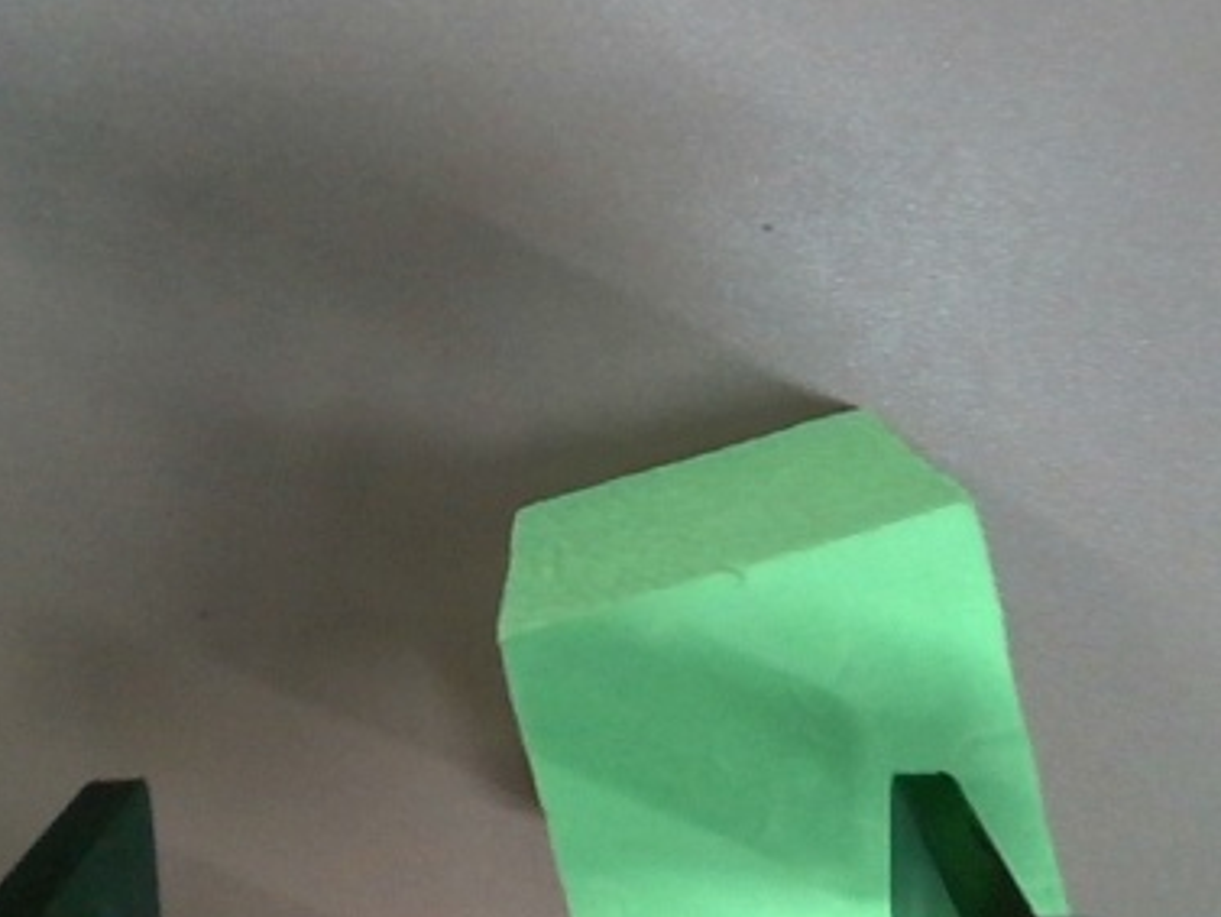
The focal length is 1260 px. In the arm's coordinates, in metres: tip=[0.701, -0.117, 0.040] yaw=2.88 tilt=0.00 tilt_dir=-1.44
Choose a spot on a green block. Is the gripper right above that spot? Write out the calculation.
Green block: at (753, 630)
Where the gripper would land: (539, 665)
Error right in the image: about 0.028 m
Error up in the image: about 0.027 m
Image right, in the arm's axes = (cos(yaw), sin(yaw)) = (cos(2.88), sin(2.88)) = (-0.966, 0.259)
Image up, in the arm's axes = (-sin(yaw), cos(yaw)) = (-0.259, -0.966)
Move = error right * image right + error up * image up = 0.028 * (-0.966, 0.259) + 0.027 * (-0.259, -0.966) = (-0.034, -0.019) m
New position = tip + move = (0.701, -0.117) + (-0.034, -0.019) = (0.667, -0.136) m
Length of the move = sqrt((-0.034)^2 + (-0.019)^2) = 0.039 m
Lined up (within 0.02 m)? 0.039 >= 0.02, so no
